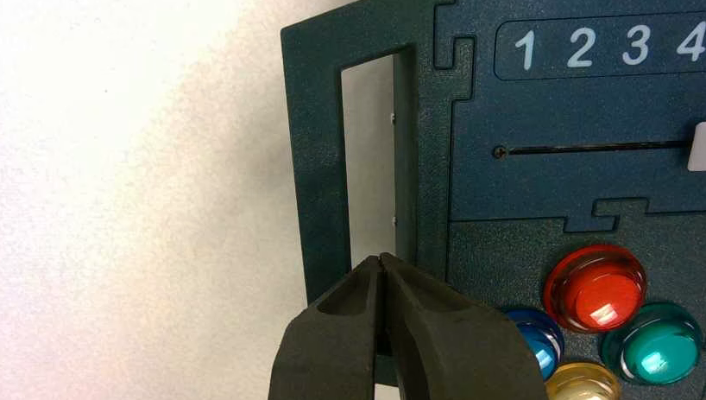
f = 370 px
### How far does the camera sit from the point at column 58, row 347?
approx. 0.224 meters

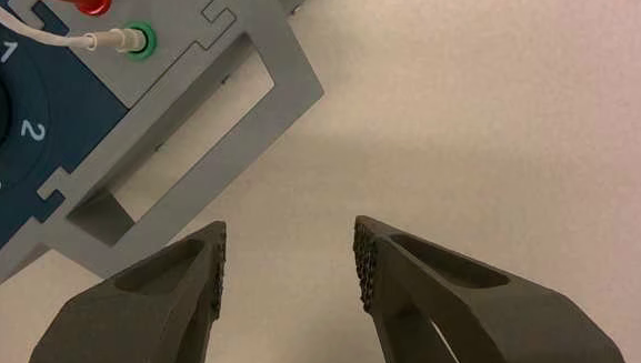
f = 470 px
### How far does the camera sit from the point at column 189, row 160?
approx. 0.261 meters

